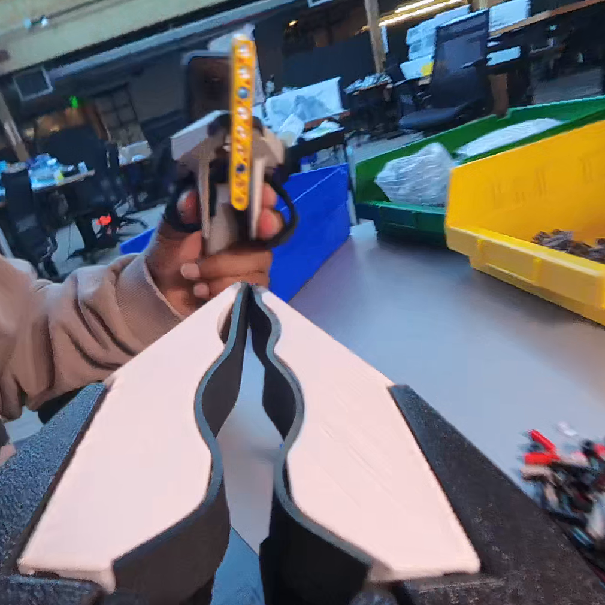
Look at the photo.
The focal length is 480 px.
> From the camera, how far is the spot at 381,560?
0.06 m
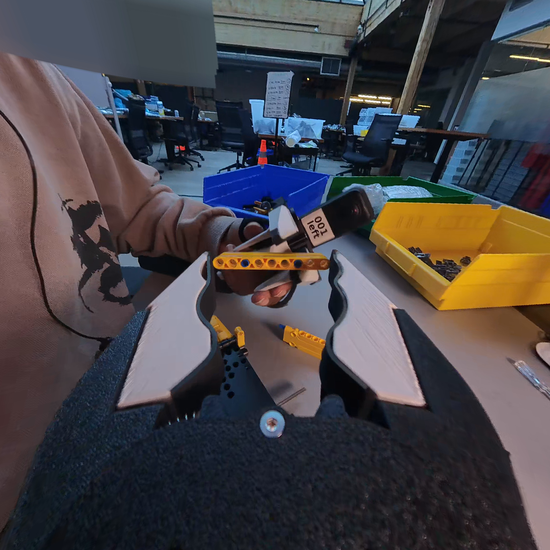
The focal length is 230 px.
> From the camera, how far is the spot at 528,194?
3.77 m
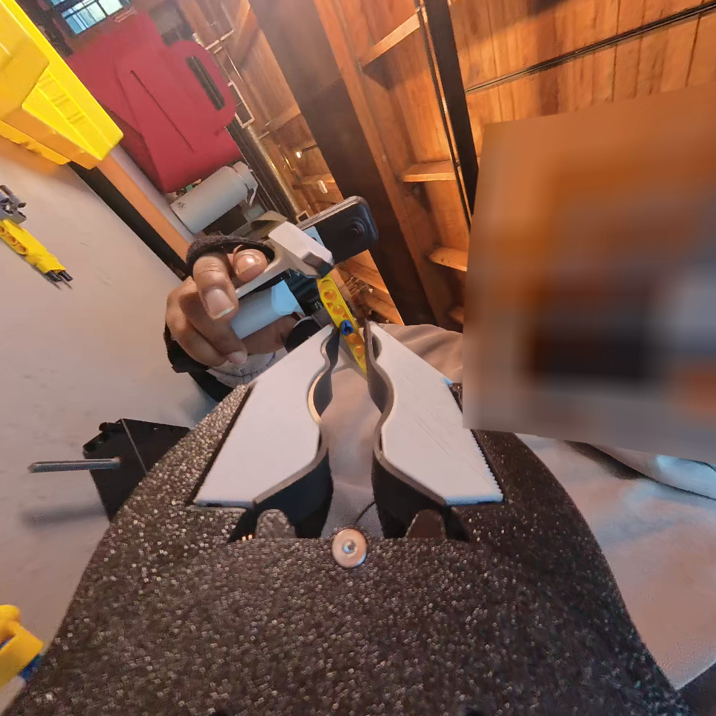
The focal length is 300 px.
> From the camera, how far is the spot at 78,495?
0.14 m
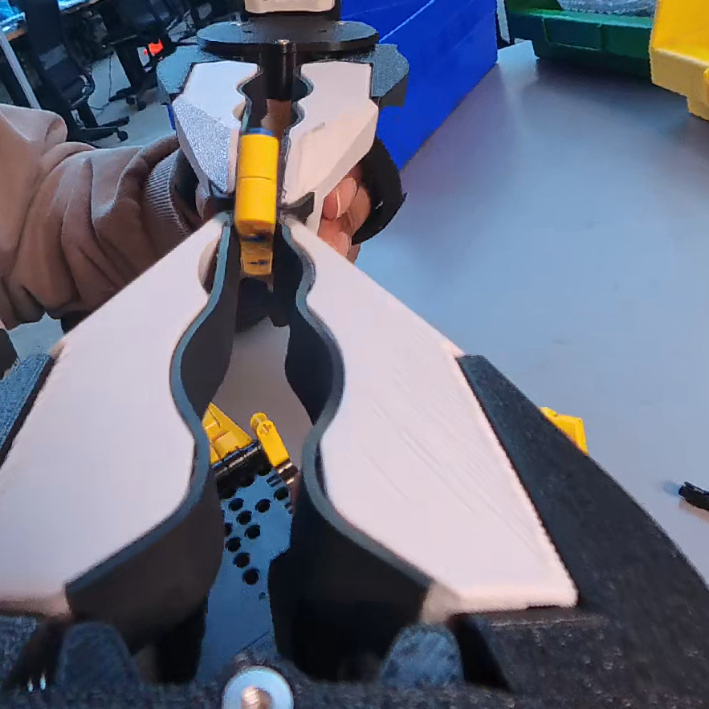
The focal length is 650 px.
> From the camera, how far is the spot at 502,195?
0.44 m
